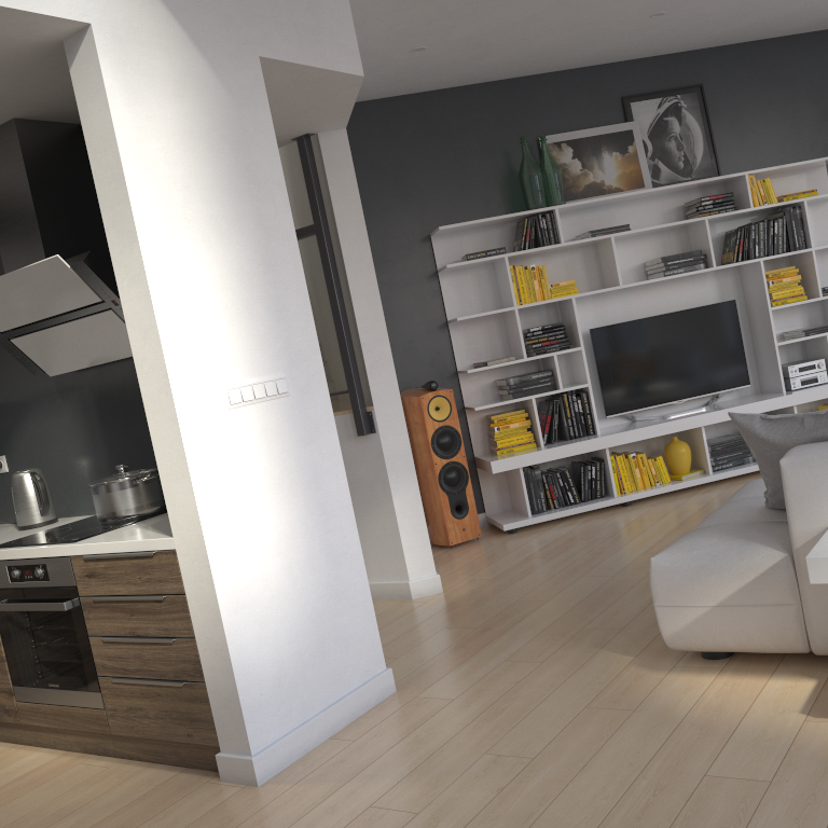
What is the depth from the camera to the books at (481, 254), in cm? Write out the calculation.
Edges: (462, 258), (506, 250)
Physical size across the view ≈ 30.1 cm
Size in the image = √((506 - 462)² + (258 - 250)²) = 45 px
Focal length ≈ 960 px
Distance from the camera = focal length × physical size / size in the image = 960 × 30.1 / 45 = 642.1 cm
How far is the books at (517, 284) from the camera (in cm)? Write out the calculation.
Edges: (512, 265), (522, 304)
Physical size across the view ≈ 26.8 cm
Size in the image = √((522 - 512)² + (304 - 265)²) = 40 px
Distance from the camera = focal length × physical size / size in the image = 960 × 26.8 / 40 = 643.2 cm
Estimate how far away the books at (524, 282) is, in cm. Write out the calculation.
Edges: (521, 265), (526, 303)
Physical size across the view ≈ 25.8 cm
Size in the image = √((526 - 521)² + (303 - 265)²) = 38 px
Distance from the camera = focal length × physical size / size in the image = 960 × 25.8 / 38 = 651.8 cm
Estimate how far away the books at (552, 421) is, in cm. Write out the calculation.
Edges: (556, 399), (551, 443)
Physical size across the view ≈ 30.3 cm
Size in the image = √((556 - 551)² + (443 - 399)²) = 44 px
Distance from the camera = focal length × physical size / size in the image = 960 × 30.3 / 44 = 661.1 cm
